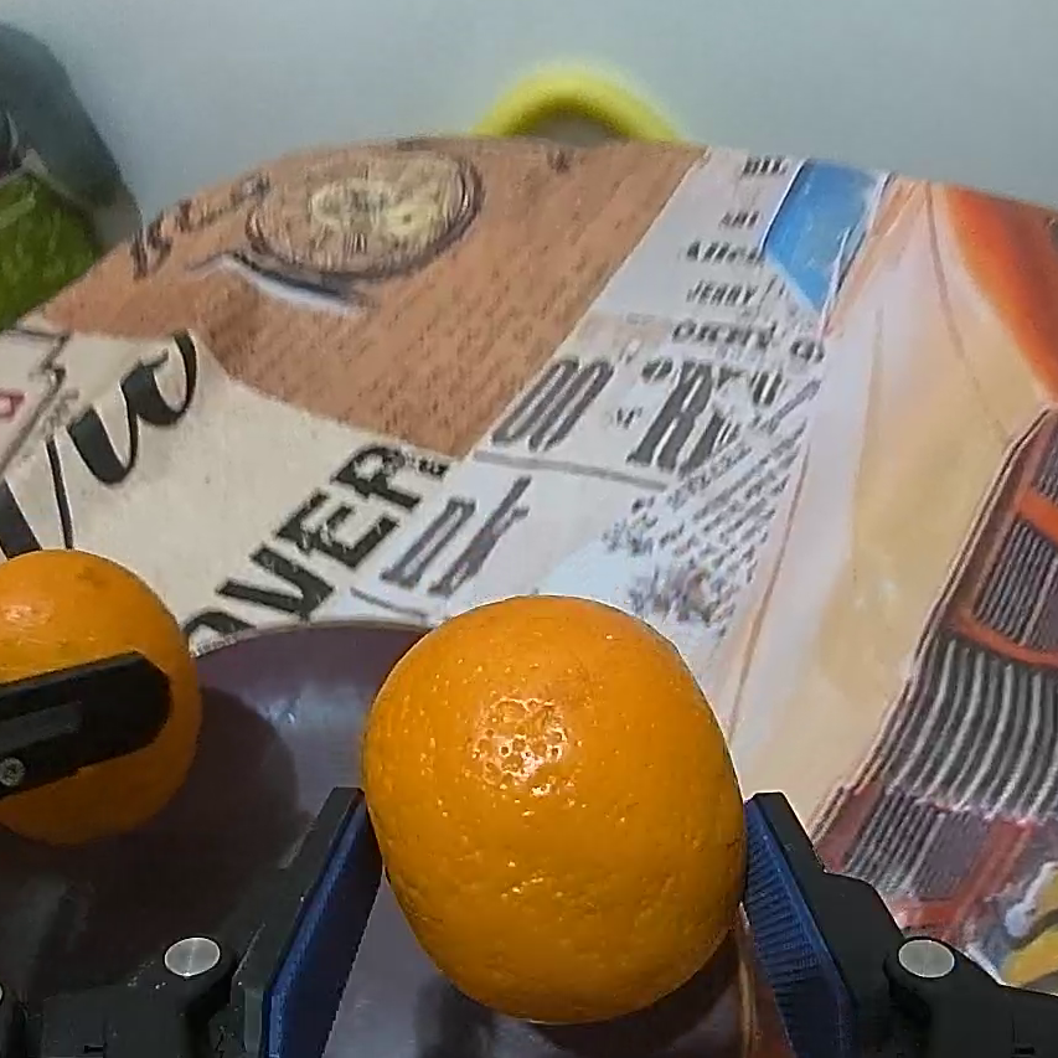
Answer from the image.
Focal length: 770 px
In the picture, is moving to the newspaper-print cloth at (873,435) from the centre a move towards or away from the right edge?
towards
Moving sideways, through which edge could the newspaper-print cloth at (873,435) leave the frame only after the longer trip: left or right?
left
